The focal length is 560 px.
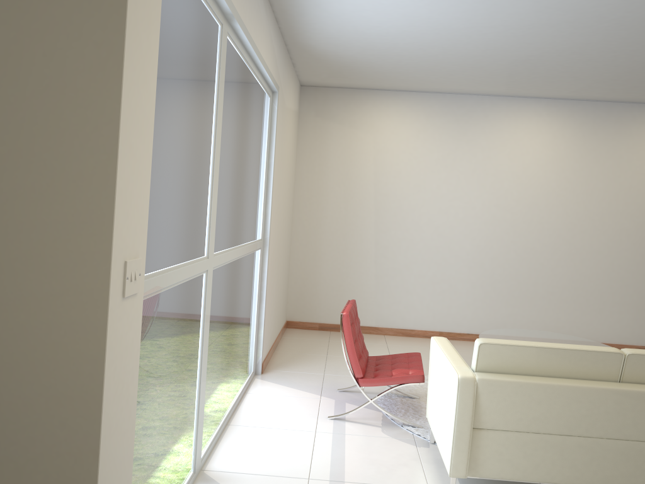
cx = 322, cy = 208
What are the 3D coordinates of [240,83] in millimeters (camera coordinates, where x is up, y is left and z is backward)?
(854, 559, -3795)

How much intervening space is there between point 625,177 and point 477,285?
2330 millimetres

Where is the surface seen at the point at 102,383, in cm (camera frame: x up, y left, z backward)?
(-47, 59, -150)

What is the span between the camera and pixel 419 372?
420 cm

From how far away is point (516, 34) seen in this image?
4.82 meters

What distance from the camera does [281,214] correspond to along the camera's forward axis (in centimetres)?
604

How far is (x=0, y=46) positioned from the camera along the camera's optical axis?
4.98 ft

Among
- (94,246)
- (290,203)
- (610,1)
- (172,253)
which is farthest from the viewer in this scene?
(290,203)

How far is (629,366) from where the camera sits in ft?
9.83

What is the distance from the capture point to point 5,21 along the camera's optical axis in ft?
4.98

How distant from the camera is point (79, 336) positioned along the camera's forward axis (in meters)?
1.50

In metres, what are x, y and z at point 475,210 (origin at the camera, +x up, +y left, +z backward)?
(-0.02, -1.98, -7.22)

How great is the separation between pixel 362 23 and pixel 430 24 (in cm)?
58

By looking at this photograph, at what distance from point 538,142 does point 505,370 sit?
4831 millimetres

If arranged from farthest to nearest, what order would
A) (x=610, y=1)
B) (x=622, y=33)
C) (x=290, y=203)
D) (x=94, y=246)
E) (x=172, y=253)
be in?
(x=290, y=203) → (x=622, y=33) → (x=610, y=1) → (x=172, y=253) → (x=94, y=246)

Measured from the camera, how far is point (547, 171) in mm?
7179

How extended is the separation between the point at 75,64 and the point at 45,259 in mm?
533

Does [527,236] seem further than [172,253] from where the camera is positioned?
Yes

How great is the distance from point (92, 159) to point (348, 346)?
120 inches

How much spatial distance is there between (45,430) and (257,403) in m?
3.12

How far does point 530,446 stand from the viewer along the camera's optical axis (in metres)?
3.02

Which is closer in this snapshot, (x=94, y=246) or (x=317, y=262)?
(x=94, y=246)

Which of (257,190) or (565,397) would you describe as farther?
(257,190)
